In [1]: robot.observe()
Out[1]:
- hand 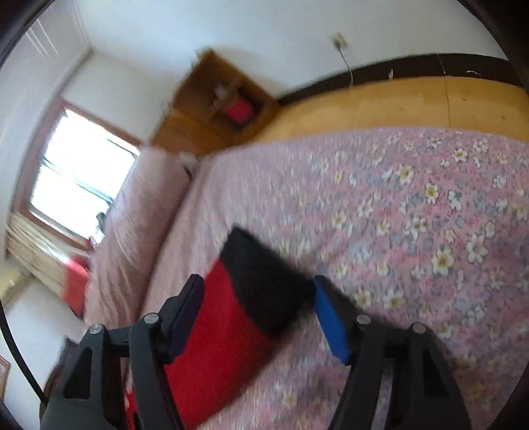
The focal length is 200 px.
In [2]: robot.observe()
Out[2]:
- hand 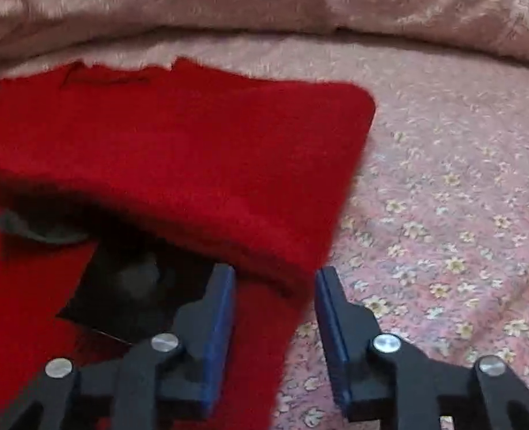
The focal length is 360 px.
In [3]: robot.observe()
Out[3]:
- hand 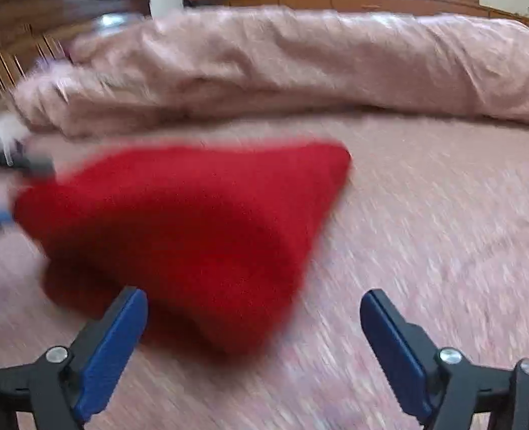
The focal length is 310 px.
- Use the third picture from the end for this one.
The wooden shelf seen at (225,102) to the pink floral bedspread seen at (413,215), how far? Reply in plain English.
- Best guess: 167.7 cm.
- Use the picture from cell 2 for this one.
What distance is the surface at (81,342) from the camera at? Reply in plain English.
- It's 12.9 cm away.
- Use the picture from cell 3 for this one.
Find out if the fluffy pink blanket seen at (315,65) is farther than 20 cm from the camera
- Yes
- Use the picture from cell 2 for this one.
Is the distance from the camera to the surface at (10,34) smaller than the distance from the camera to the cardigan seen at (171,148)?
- No
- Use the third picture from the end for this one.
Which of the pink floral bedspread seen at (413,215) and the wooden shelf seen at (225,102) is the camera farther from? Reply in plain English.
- The wooden shelf.
